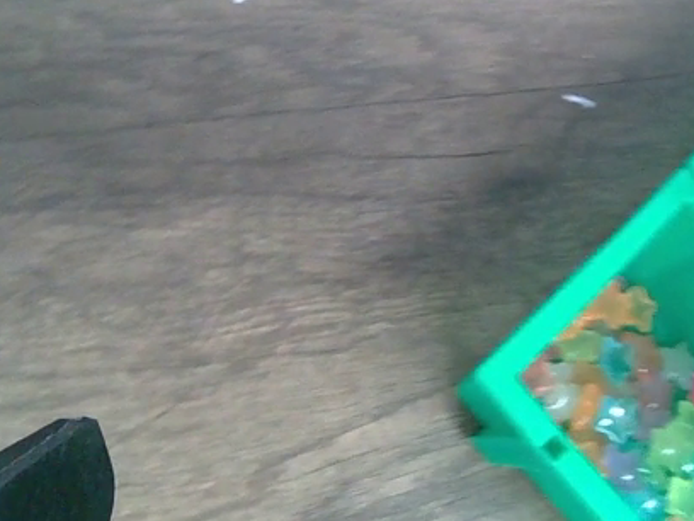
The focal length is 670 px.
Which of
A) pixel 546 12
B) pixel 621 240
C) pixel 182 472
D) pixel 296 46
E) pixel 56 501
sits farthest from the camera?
pixel 546 12

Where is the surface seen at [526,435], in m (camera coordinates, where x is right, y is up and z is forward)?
(0.058, -0.056, 0.216)

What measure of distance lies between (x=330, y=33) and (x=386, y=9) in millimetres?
34

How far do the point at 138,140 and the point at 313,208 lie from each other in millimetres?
85

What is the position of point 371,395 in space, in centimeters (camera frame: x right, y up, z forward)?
(1.1, -5.8, 29.1)

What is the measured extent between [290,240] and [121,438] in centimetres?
10.5

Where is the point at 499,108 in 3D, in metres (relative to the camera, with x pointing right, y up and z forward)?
(0.078, 0.078, 0.332)

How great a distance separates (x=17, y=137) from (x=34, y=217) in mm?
38

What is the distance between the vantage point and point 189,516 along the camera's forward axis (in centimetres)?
27.3

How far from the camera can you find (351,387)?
0.291 meters

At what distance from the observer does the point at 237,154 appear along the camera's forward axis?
0.311 m

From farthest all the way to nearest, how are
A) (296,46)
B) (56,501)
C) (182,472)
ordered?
(296,46) → (182,472) → (56,501)

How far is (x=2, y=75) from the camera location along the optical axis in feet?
1.015

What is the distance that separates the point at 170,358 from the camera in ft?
0.941

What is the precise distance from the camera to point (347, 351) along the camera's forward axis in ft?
0.967

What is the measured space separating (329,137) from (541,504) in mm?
191

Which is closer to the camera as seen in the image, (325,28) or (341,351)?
(341,351)

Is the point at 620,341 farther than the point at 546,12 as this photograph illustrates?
No

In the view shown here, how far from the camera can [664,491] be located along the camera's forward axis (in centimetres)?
28.4

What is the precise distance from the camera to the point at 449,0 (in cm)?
34.5

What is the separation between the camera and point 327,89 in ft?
1.064

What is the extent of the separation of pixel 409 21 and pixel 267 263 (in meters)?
0.147

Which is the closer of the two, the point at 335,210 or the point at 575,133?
the point at 335,210
